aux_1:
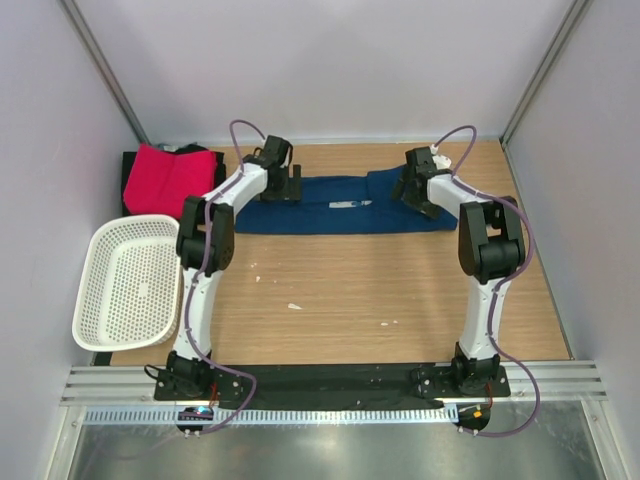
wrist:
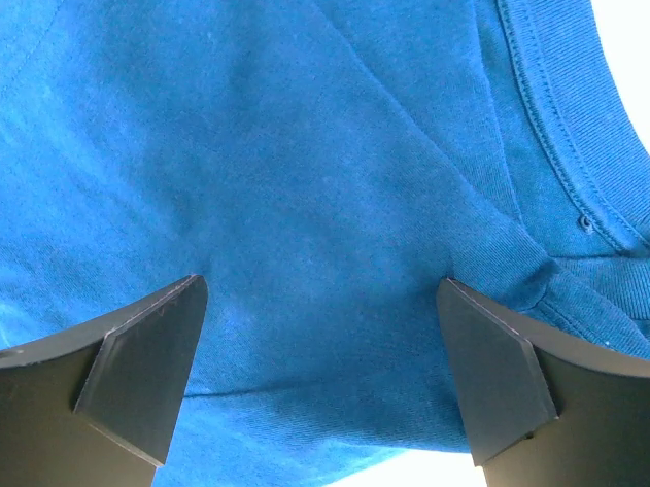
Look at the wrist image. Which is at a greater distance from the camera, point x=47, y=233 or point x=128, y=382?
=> Point x=47, y=233.
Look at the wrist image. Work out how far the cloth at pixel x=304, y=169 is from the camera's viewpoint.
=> About 142 millimetres.
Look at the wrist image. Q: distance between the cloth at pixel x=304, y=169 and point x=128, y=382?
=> About 85 millimetres.
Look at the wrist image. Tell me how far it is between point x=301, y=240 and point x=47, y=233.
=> About 107 millimetres.
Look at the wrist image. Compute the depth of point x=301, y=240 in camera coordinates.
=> About 148 millimetres.
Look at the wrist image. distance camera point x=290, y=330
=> About 156 millimetres.
